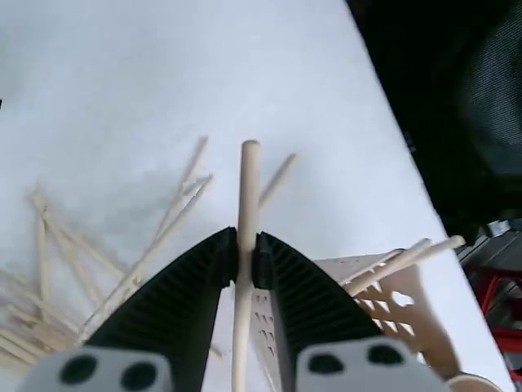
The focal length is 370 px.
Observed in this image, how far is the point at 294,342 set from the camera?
0.279 ft

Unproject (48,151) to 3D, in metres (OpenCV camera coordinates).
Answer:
(-0.179, -0.037, 0.300)

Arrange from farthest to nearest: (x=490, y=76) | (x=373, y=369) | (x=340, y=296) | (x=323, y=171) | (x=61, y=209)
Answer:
(x=490, y=76) → (x=323, y=171) → (x=61, y=209) → (x=340, y=296) → (x=373, y=369)

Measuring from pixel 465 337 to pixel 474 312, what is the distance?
34 millimetres

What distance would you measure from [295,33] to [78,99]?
24.7 cm

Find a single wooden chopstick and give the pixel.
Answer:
[249, 188]

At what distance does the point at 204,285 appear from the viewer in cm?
10.5

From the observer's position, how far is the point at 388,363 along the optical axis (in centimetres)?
7.7

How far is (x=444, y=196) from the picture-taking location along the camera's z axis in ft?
2.39

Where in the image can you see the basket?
[400,303]

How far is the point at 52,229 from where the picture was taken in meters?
0.29

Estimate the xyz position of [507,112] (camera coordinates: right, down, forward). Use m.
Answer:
(0.361, -0.127, 0.557)

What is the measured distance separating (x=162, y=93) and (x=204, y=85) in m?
0.04

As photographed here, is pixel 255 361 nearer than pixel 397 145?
Yes

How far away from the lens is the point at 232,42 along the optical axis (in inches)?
15.36

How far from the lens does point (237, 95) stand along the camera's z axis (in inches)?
14.99

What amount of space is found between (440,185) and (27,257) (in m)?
0.69

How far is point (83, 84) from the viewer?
12.64 inches

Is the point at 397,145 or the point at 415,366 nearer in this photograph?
the point at 415,366
